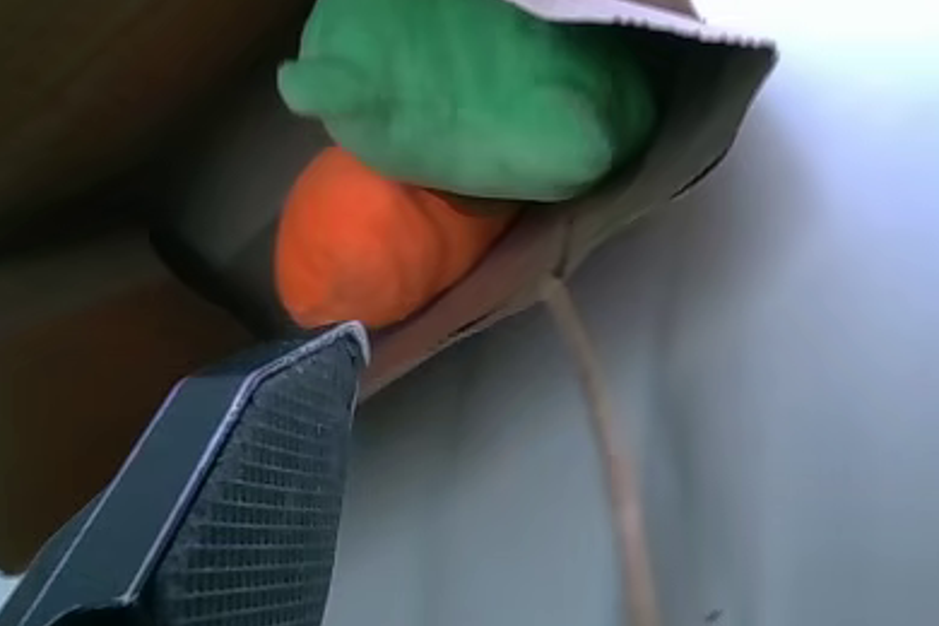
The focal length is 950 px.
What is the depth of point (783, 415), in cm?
19.1
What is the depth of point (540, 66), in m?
0.23
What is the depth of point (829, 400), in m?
0.19
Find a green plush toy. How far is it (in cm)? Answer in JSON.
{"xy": [453, 92], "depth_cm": 23.1}
